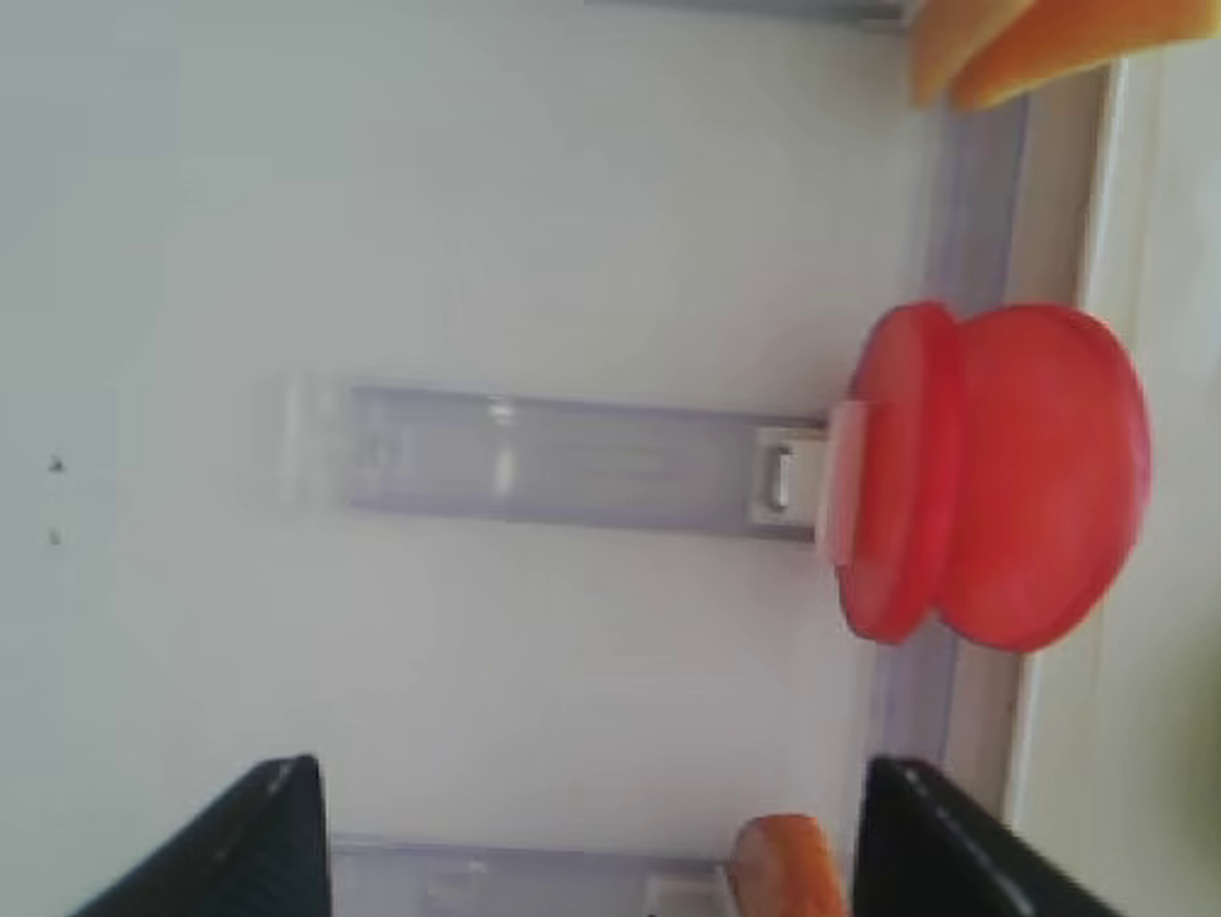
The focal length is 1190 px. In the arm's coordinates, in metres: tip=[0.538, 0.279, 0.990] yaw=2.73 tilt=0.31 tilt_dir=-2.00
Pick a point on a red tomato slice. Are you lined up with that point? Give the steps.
Red tomato slice: pixel (910, 366)
Going straight down, the gripper lands at: (579, 579)
Gap right in the image: about 0.070 m
Gap up in the image: about 0.054 m
Image right, in the arm's axes = (cos(yaw), sin(yaw)) = (cos(2.73), sin(2.73)) = (-0.916, 0.400)
Image up, in the arm's axes = (-sin(yaw), cos(yaw)) = (-0.400, -0.916)
Move = gap right * image right + gap up * image up = 0.070 * (-0.916, 0.400) + 0.054 * (-0.400, -0.916) = (-0.086, -0.021) m
Goal = tip + move = (0.538, 0.279) + (-0.086, -0.021) = (0.452, 0.258) m
Distance to move = sqrt((-0.086)^2 + (-0.021)^2) = 0.089 m
Lined up (within 0.02 m)? 0.089 >= 0.02, so no
